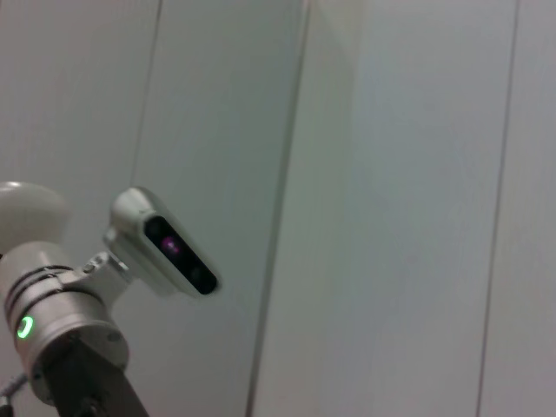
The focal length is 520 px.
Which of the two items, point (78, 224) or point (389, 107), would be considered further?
point (78, 224)

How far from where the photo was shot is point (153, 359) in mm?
1314

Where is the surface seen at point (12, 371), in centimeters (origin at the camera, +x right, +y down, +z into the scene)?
(-63.5, 37.8, 124.3)

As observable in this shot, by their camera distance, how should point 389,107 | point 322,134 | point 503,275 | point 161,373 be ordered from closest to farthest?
1. point 503,275
2. point 389,107
3. point 322,134
4. point 161,373

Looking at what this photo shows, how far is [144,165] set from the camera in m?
1.31

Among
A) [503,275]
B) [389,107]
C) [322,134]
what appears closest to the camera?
[503,275]

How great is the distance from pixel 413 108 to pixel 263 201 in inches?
26.97

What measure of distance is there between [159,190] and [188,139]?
0.15 meters

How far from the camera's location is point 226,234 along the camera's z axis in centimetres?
133.5

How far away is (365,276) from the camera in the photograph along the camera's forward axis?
2.524ft

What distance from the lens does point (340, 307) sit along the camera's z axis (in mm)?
832

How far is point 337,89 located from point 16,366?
97.1 centimetres

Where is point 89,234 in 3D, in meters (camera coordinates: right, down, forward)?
(-0.473, 0.059, 1.285)

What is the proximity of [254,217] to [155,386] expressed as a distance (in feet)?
1.59

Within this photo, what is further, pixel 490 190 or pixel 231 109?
pixel 231 109

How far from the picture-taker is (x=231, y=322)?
1344mm

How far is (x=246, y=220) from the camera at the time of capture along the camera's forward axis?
1.34 metres

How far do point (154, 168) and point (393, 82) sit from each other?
0.73 meters

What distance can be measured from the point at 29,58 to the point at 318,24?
27.24 inches

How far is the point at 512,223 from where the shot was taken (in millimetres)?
516

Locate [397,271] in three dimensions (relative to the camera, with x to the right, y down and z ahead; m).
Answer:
(0.149, 0.081, 0.691)

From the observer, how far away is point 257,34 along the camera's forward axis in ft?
4.43
